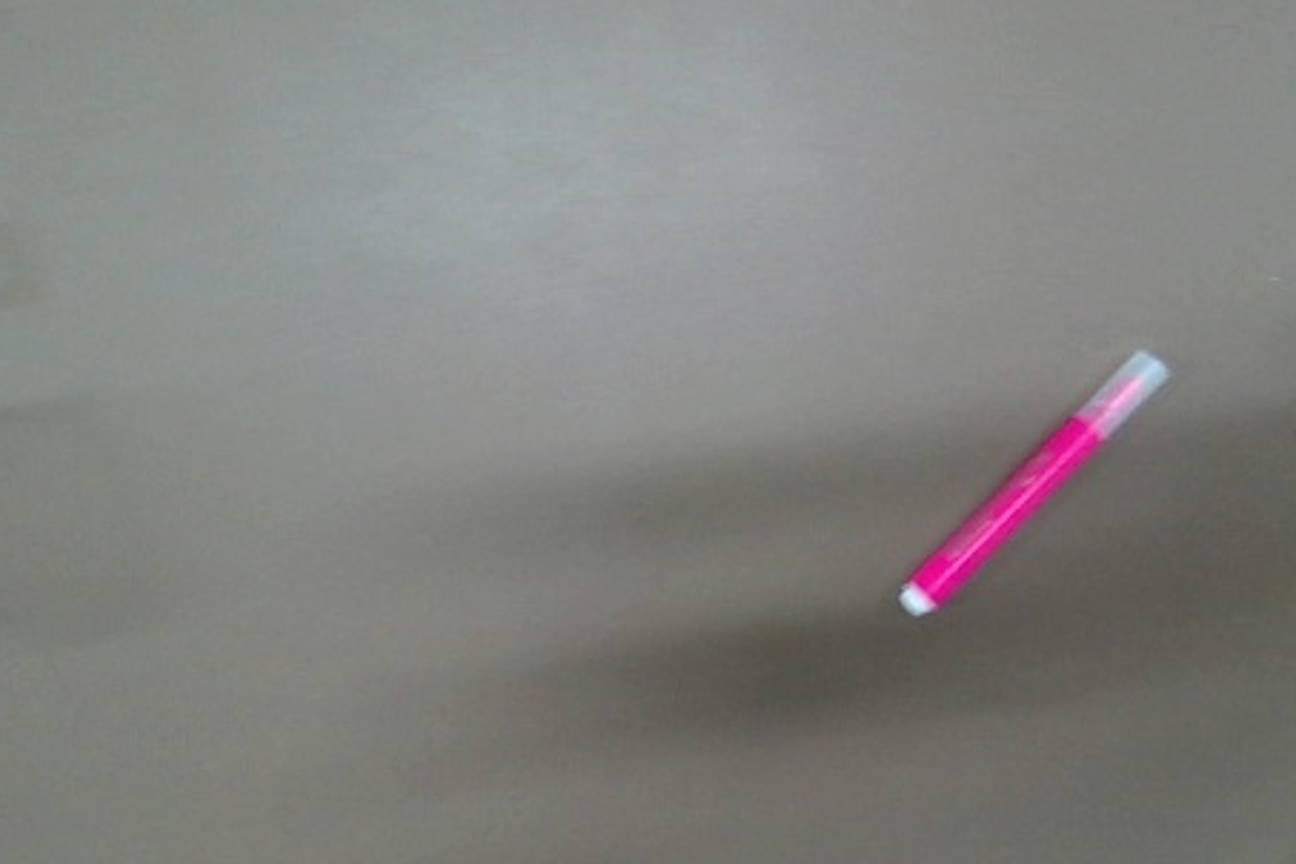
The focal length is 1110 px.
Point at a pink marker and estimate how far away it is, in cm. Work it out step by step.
Location: (1094, 424)
Edge pixels: (908, 610), (1157, 361)
Size in the image = √((1157 − 908)² + (610 − 361)²) = 352 px
Real size ≈ 13.5 cm
Distance = focal length × real size ÷ size in the image = 1110 × 13.5 ÷ 352 = 42.6 cm
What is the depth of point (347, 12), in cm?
38.9
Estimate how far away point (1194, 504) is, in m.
0.437
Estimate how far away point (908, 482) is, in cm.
42.9
